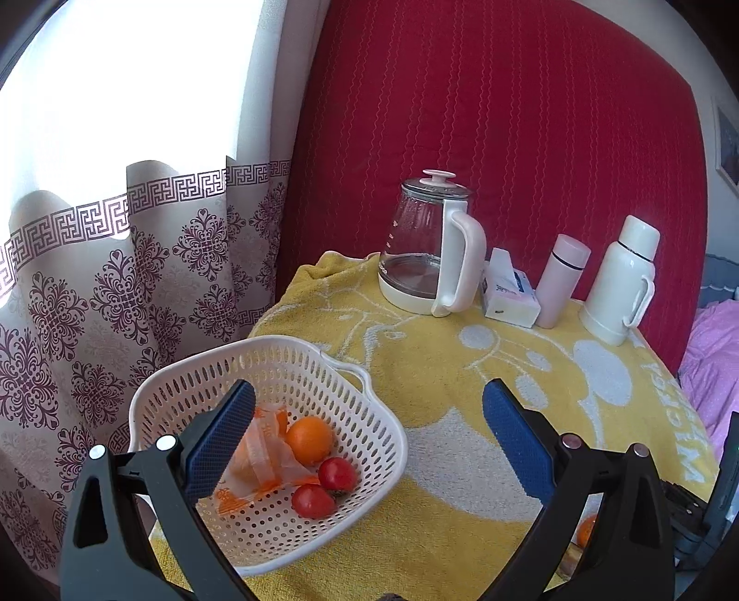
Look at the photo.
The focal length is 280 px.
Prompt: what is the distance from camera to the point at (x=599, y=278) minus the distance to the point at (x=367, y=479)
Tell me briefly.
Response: 24.3 cm farther.

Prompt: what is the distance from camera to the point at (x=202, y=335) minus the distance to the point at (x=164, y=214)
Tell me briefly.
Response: 15.2 cm farther.

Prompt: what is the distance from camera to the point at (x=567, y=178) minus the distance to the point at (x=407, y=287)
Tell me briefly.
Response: 23.6 cm farther.

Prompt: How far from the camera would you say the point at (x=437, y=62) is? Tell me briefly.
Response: It's about 63.3 cm away.

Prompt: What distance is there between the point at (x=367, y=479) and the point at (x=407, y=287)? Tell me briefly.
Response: That's roughly 29.2 cm.

